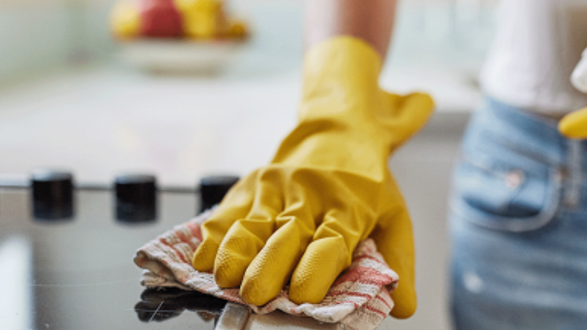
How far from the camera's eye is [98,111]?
1234 mm

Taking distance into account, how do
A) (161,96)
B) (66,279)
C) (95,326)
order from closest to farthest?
(95,326), (66,279), (161,96)

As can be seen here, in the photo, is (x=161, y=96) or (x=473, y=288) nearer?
(x=473, y=288)

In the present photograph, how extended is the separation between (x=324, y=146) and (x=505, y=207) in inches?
12.8

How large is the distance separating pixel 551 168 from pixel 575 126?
21 cm

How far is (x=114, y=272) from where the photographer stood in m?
0.48

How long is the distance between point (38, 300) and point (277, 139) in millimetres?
591

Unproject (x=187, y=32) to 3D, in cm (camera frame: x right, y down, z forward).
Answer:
(-25, -31, 170)

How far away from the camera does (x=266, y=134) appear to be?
1.03 m

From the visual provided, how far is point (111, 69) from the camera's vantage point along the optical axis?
1.81 meters

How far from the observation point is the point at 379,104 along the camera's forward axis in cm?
62

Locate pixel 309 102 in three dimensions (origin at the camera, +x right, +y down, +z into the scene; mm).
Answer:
(13, -52, 608)

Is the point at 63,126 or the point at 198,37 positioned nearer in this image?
the point at 63,126

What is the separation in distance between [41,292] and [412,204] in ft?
2.52

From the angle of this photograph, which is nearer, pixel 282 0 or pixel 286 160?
pixel 286 160

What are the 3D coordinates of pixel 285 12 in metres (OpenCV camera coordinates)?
(-0.02, -0.39, 1.87)

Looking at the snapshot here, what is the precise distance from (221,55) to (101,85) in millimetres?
286

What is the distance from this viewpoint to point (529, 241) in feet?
2.58

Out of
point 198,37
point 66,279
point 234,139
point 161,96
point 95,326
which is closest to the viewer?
point 95,326

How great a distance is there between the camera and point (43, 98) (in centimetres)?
138

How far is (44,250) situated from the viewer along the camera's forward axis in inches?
21.1

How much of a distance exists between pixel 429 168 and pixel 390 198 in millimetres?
641

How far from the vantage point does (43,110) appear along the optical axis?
1.25m
